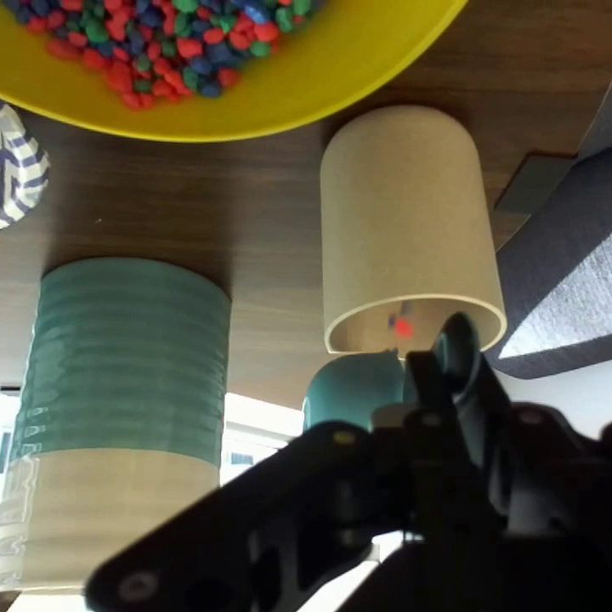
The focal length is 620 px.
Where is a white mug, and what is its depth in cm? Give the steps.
Position in the image: (409, 221)
Edges: (321, 233), (490, 227)
Apparent size = sqrt((490 - 321)**2 + (233 - 227)**2) = 169 px
Physical size ~ 7.7 cm
Distance from the camera = focal length * physical size / apparent size = 620 * 7.7 / 169 = 28.2 cm
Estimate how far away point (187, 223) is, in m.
0.393
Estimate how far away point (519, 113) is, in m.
0.308
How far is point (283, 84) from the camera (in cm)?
21.5
